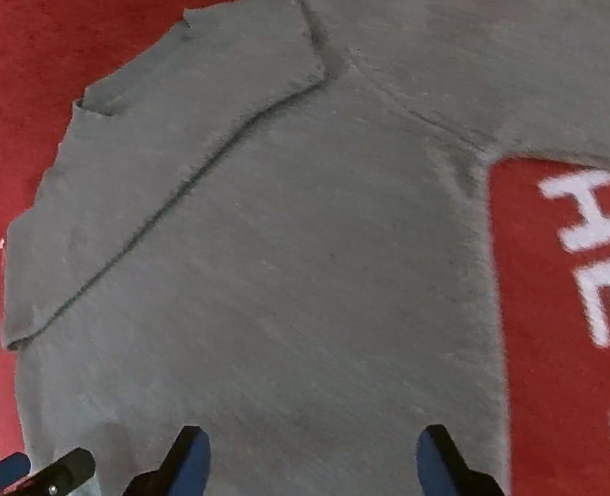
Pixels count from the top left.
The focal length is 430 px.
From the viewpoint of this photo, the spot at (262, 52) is nine inches away.
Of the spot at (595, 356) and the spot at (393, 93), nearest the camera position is the spot at (595, 356).
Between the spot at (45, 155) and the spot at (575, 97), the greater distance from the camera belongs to the spot at (45, 155).
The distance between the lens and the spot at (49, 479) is six inches.
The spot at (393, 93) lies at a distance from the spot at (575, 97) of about three inches.
